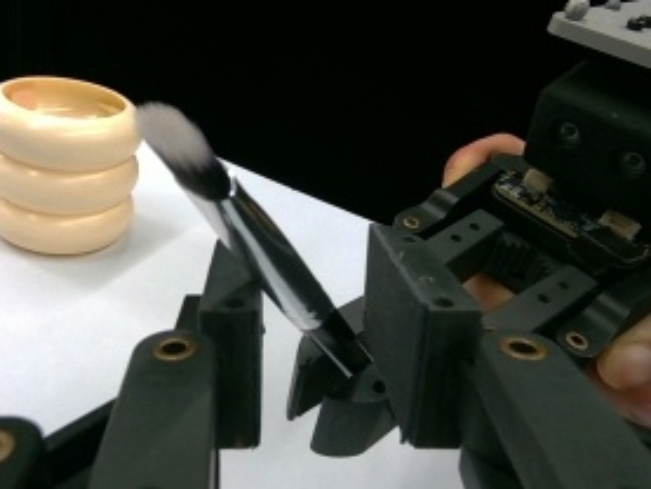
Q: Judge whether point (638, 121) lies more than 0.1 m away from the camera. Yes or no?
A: yes
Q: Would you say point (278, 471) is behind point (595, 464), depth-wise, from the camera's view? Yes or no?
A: yes
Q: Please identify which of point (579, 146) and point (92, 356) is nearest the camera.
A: point (579, 146)
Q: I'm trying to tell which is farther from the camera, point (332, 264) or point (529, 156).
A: point (332, 264)
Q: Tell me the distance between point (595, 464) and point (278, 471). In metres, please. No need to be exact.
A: 0.22 m
